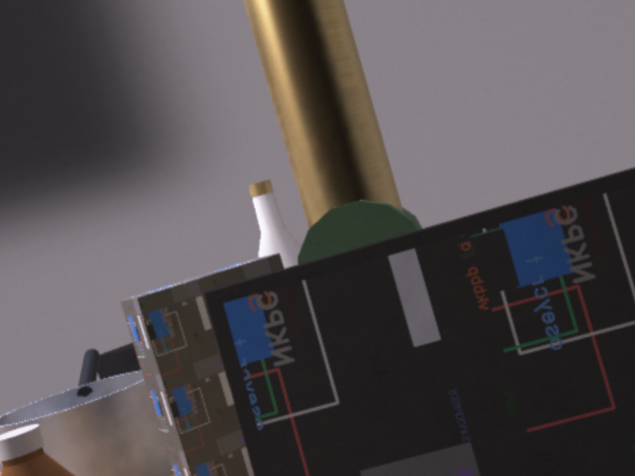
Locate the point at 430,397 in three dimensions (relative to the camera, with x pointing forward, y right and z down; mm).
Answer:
(539, 59, 84)

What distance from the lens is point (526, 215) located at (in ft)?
1.76

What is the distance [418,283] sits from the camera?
1.778 feet

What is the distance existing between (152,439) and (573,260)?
29.63 inches

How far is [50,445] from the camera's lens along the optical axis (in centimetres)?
112.5

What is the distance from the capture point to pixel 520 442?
532 millimetres

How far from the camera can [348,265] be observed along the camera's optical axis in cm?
54.8

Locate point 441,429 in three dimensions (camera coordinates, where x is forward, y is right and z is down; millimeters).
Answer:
(538, 65, 100)

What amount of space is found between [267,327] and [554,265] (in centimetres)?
15.5

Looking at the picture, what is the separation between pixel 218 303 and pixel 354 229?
20.1 centimetres

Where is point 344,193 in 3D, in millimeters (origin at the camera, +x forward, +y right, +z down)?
(752, 20, -32)

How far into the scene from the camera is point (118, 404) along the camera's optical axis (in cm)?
114.8

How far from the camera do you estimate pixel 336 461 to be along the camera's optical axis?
1.790 feet

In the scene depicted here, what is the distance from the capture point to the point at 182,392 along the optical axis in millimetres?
956

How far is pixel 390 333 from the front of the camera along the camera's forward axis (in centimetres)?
54.3
